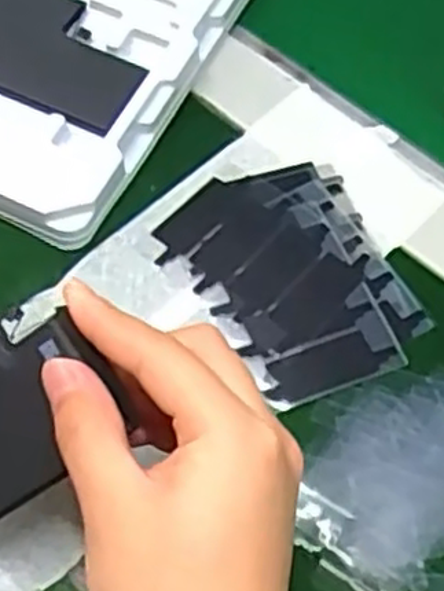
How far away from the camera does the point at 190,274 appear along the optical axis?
373 millimetres

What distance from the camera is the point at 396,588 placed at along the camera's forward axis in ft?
1.030

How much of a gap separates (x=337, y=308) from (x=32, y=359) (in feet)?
0.470

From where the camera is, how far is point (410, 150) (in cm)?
42.4

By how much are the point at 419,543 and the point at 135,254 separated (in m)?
0.161

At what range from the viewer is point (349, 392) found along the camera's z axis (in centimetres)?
35.0

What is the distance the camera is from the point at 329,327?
364 millimetres

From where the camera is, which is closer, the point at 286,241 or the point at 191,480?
the point at 191,480

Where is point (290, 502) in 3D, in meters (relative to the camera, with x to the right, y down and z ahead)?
(0.019, 0.058, 0.248)

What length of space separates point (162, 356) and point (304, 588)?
11.0cm

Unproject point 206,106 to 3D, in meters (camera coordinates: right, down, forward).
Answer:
(-0.007, -0.089, 0.424)

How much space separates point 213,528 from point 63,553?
9.5 cm

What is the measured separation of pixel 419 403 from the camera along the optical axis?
1.161ft

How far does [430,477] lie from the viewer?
0.338 m

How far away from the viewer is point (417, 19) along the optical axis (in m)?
0.502

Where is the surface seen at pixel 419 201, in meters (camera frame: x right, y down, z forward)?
(0.088, -0.042, 0.405)

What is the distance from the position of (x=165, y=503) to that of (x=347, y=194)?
0.680 feet

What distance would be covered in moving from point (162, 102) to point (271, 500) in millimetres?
220

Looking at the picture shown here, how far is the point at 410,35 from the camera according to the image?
1.671 feet

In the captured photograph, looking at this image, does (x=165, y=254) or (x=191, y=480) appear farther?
(x=165, y=254)
